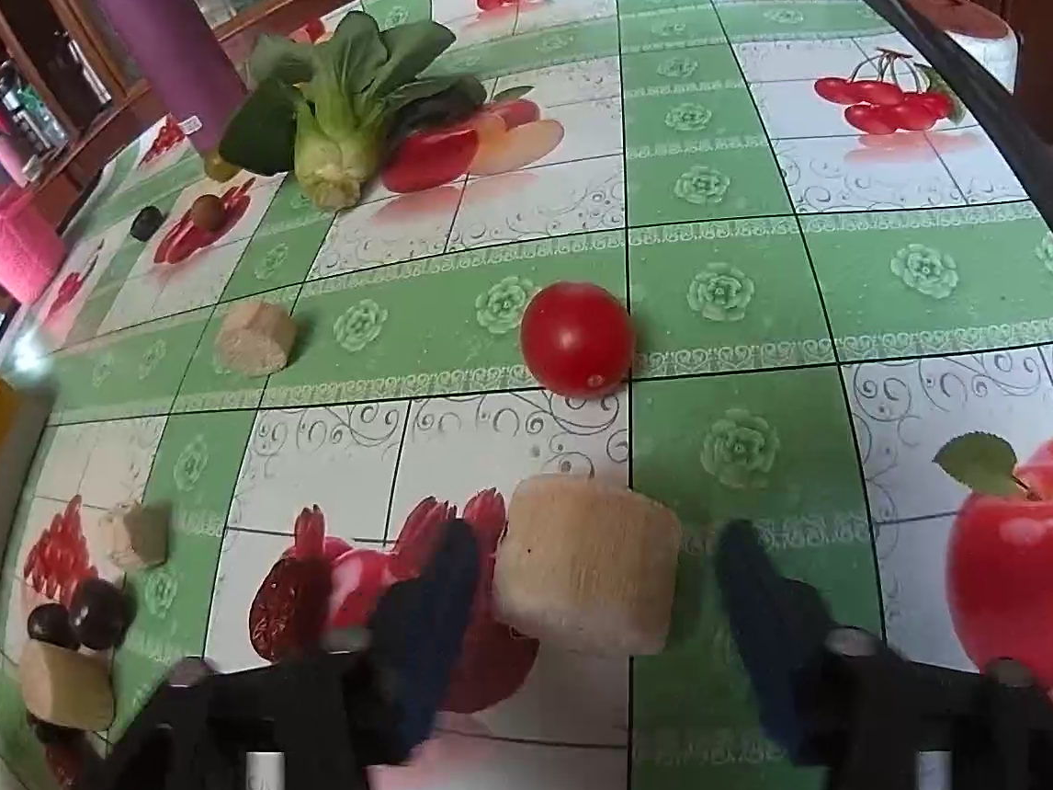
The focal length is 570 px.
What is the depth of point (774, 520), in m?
0.126
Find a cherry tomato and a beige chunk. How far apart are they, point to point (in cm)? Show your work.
Cherry tomato: at (574, 326), depth ≈ 13.7 cm
Beige chunk: at (589, 554), depth ≈ 10.0 cm
Difference in the image plane ≈ 4.5 cm
Depth difference = 13.7 − 10.0 = 3.7 cm
Total distance = √(difference in the image plane² + depth difference²) = √(4.5² + 3.7²) = 5.8 cm
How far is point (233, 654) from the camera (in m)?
0.132
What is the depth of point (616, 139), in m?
0.217
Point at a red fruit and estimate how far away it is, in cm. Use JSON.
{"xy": [1028, 587], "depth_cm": 9.9}
